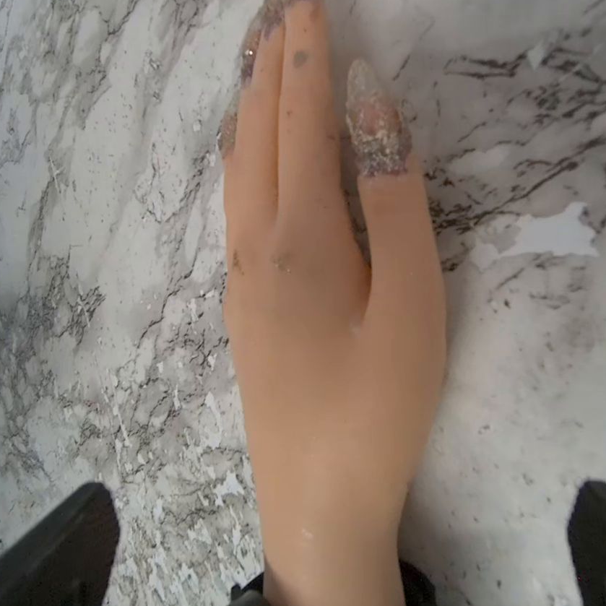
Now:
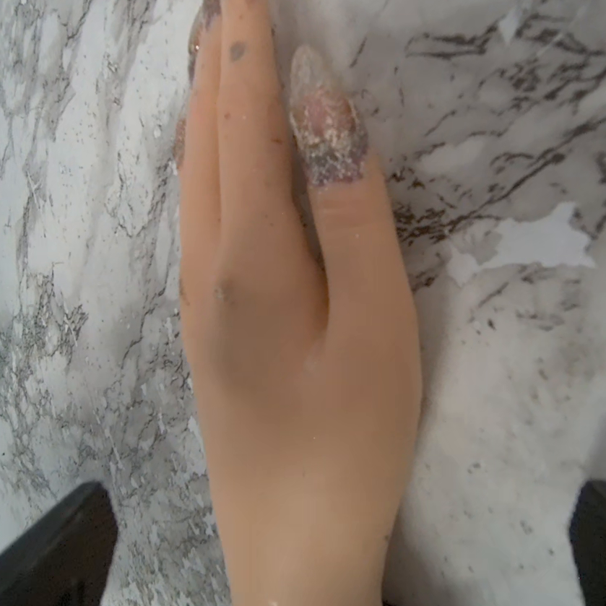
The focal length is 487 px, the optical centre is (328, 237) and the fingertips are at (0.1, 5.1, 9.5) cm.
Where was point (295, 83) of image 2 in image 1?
[351, 89]
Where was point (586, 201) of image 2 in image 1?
[593, 202]
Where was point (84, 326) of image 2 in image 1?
[100, 307]
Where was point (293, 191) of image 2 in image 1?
[342, 181]
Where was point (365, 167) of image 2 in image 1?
[409, 163]
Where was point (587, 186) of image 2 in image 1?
[595, 190]
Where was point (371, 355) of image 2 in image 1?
[408, 321]
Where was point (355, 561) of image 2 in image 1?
[381, 503]
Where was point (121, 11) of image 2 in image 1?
[169, 13]
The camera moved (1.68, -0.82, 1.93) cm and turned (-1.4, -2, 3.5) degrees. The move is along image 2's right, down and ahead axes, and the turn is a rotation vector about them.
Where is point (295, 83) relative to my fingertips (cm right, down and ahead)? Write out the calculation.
Match in image 1: (351, 89)
Lens distortion: small
With the camera's turn undone = (351, 89) rotated by (1.4, 2, -3.5) degrees = (359, 74)
Disparity in x = 359 - 295 = 64 px
Pixels from centre = 359 - 328 = 31 px
Depth = (focal length * move right - pixels from centre * move ahead) / disparity = (487 * 1.68 - 31 * 1.93) / 64 = (818.16 - 59.83) / 64 = 758.33 / 64 = 11.8 cm
Right of the camera: about -0.8 cm
Down from the camera: about -3.5 cm
From the fingertips = (right, down, depth) - fingertips = (-0.8, -3.5, 11.8) - (0.1, 5.1, 9.5) = (-0.9, -8.6, 2.3) cm
Between the fingers? no
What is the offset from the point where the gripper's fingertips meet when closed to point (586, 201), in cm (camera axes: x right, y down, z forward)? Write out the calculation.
Match in image 1: (593, 202)
Lens distortion: small
With the camera's turn undone = (593, 202) rotated by (1.4, 2, -3.5) degrees = (613, 172)
Disparity in y = 172 - 201 = -29 px
Pixels from centre = 172 - 237 = -65 px
Depth = (focal length * move down - pixels from centre * move ahead) / disparity = (487 * (-0.82) - (-65) * 1.93) / (-29) = (-399.34 - (-125.45)) / (-29) = -273.89 / (-29) = 9.4 cm
Right of the camera = (x - centre x) * depth / focal length = (586 - 328) * 9.4 / 487 = 5.0 cm
Down from the camera = (y - centre y) * depth / focal length = (201 - 237) * 9.4 / 487 = -0.7 cm
From the fingertips = (right, down, depth) - fingertips = (5.0, -0.7, 9.4) - (0.1, 5.1, 9.5) = (4.9, -5.8, -0.1) cm
Between the fingers? no
